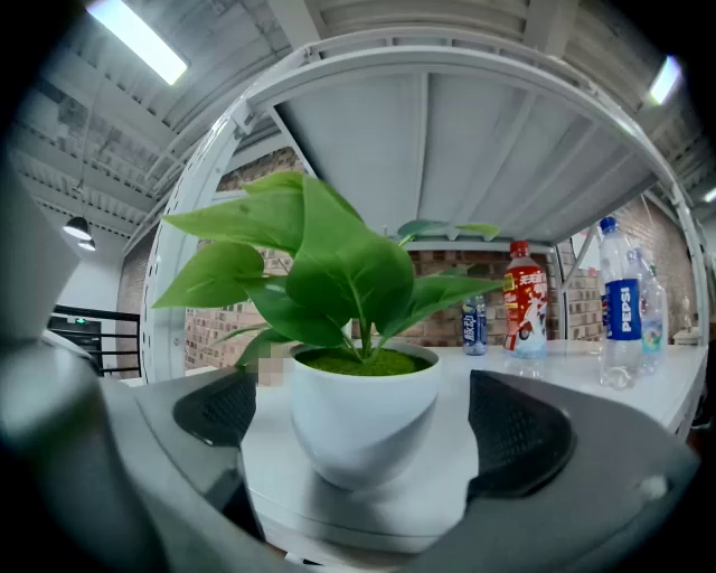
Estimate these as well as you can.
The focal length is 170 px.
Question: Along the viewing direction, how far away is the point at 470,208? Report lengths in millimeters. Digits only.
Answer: 409

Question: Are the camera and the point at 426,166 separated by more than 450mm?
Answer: no

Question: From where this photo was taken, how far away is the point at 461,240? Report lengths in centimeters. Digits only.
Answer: 58.4

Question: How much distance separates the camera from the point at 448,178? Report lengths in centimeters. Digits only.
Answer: 31.0

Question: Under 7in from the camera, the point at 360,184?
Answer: no

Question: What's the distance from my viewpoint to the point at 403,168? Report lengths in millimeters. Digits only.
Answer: 297

